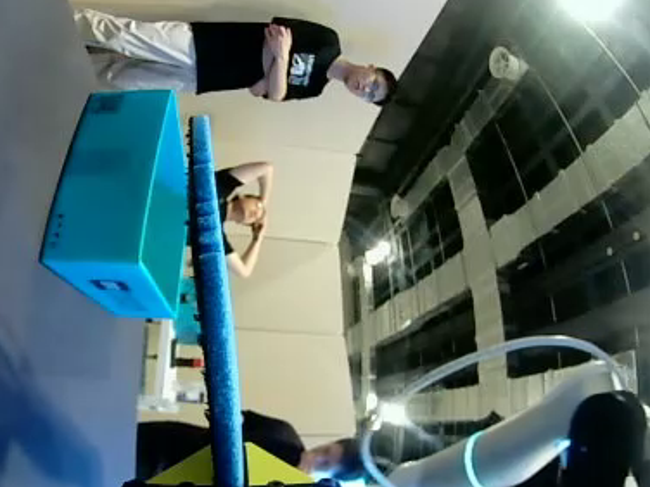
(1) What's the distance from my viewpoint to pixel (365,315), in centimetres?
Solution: Roughly 619.2 cm from the viewpoint.
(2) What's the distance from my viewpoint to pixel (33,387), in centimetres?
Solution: Roughly 32.3 cm from the viewpoint.
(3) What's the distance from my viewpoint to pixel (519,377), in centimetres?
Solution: Roughly 342.2 cm from the viewpoint.
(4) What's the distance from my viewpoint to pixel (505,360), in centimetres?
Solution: Roughly 366.9 cm from the viewpoint.
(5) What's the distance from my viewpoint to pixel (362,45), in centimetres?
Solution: Roughly 180.7 cm from the viewpoint.
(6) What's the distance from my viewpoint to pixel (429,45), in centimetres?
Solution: Roughly 395.1 cm from the viewpoint.
